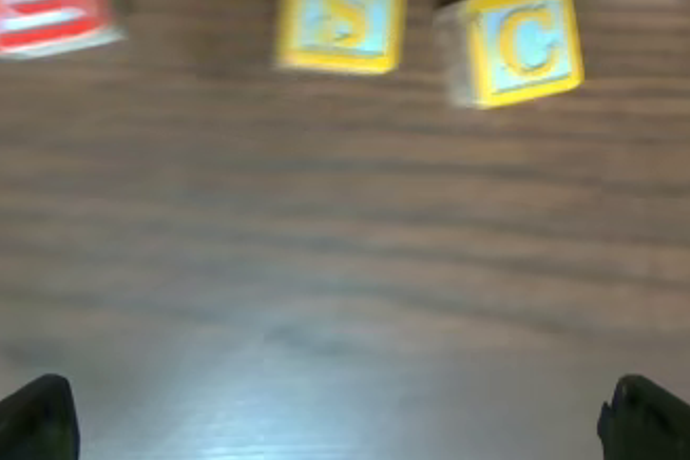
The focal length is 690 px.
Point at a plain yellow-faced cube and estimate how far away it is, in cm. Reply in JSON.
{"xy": [342, 11], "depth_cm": 18.0}
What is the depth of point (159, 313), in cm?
21.5
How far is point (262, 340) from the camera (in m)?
0.220
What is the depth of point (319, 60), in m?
0.181
